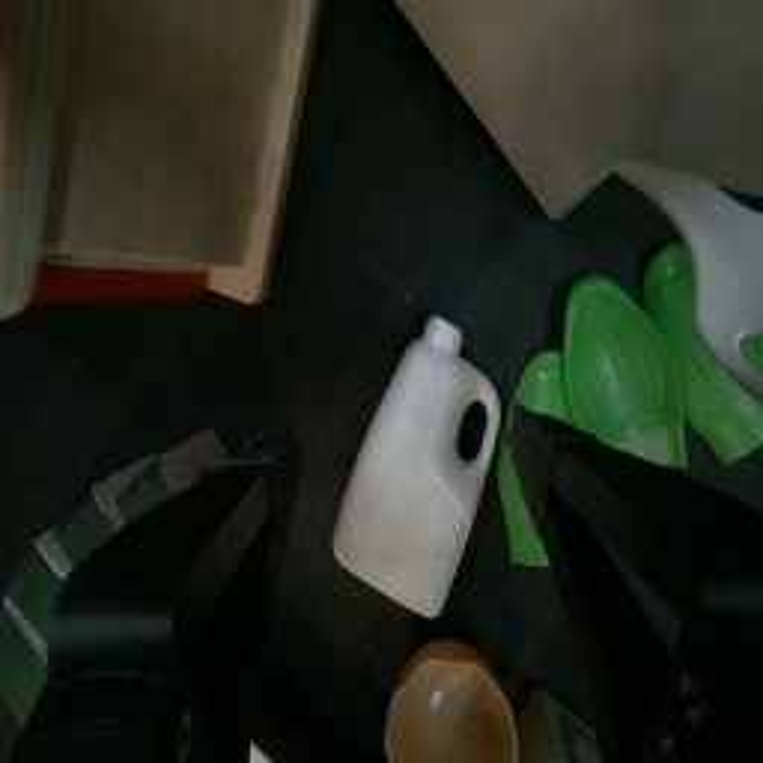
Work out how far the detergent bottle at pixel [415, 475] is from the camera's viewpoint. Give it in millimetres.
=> It's 149 mm away.
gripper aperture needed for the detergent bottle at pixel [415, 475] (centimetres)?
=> About 4.0 cm across.
